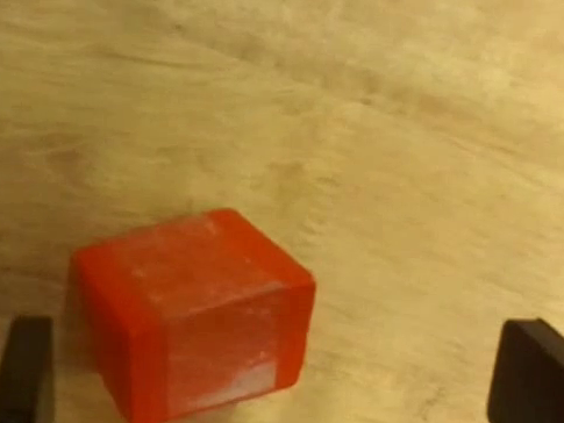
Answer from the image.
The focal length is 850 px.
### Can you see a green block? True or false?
False.

### Give the pixel coordinates of the red-orange block. Don't guess: give "missing" if it isn't shown.
(x=198, y=320)

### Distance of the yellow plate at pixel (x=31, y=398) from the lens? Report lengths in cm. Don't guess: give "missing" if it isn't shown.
missing

